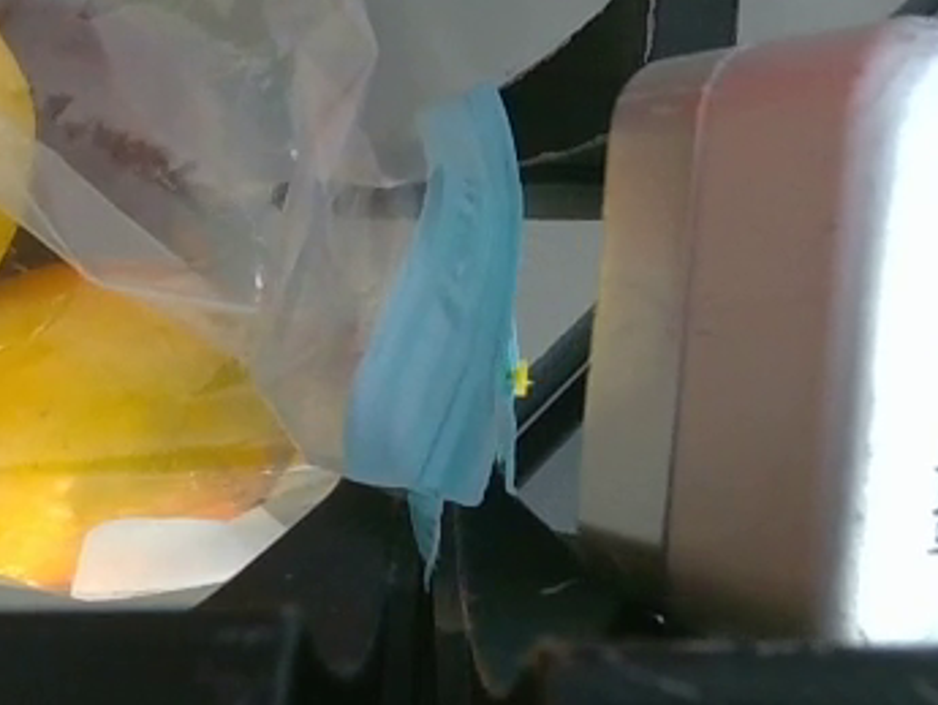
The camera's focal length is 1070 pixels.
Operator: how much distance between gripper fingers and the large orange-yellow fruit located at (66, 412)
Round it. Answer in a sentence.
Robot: The Euclidean distance from the gripper fingertips to the large orange-yellow fruit located at (66, 412) is 0.05 m.
